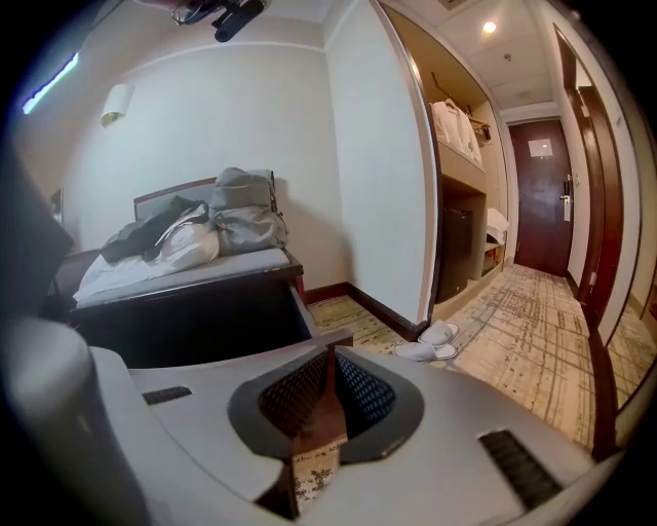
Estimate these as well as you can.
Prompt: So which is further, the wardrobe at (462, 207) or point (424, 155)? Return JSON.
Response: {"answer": "wardrobe at (462, 207)"}

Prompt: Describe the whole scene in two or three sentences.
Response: This is a fisheye view of what looks like a hotel room, with part of a gripper across the bottom of the picture. On the left, clothes and a bag rest on a dark-edged piece of furniture against a pale wall. On the right, a patterned floor leads past an open closet to a dark door.

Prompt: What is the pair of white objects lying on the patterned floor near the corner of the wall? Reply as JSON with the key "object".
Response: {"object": "slippers"}

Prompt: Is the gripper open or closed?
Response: It looks open.

